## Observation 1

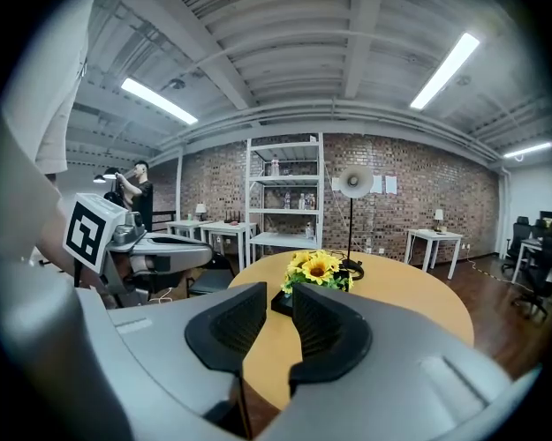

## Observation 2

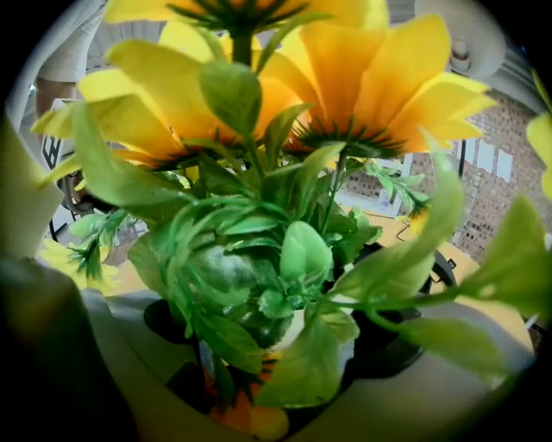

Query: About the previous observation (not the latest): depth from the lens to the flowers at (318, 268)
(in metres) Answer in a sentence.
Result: It's about 0.36 m away.
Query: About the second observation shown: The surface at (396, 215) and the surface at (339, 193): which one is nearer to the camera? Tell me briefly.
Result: Should be the surface at (396, 215).
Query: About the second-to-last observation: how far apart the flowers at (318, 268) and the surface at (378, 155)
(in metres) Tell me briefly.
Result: approx 2.41 m
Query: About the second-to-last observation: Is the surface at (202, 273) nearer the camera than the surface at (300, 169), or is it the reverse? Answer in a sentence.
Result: The surface at (202, 273) is nearer the lens.
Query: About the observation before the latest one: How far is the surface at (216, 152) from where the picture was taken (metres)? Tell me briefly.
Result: Somewhere near 2.48 m.
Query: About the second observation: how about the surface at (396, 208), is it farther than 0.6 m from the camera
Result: yes
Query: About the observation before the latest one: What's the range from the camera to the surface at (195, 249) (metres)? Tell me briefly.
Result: Around 0.16 m.
